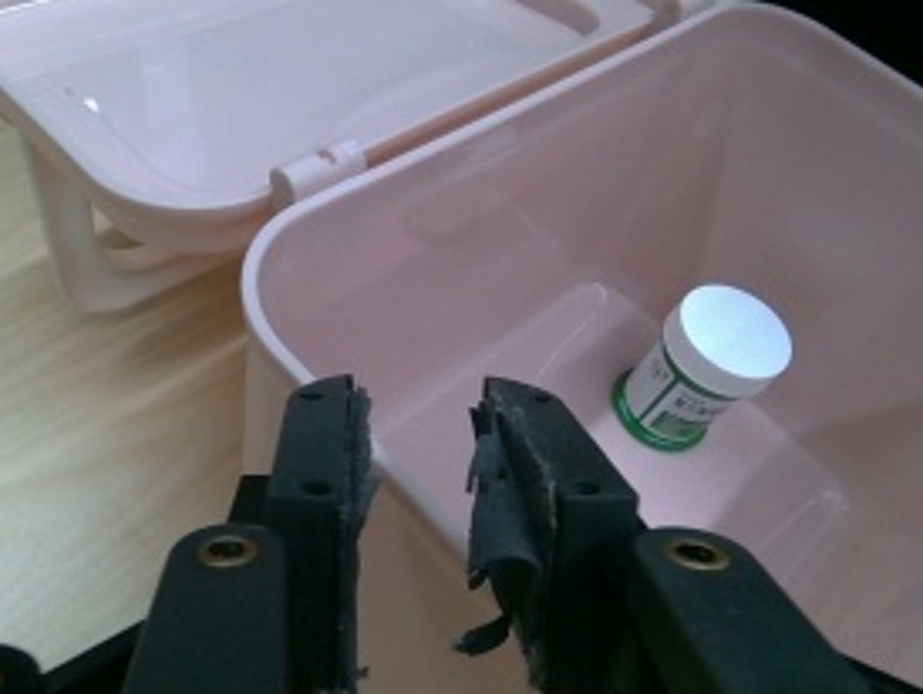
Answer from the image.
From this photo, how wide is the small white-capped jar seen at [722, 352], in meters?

0.034 meters.

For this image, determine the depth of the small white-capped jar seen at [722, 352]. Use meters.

0.242 meters.

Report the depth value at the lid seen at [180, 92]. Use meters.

0.218 meters.

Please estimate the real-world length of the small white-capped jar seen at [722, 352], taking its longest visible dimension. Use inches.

2.6 inches.

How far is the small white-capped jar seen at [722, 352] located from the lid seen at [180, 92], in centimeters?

19.1 centimeters.

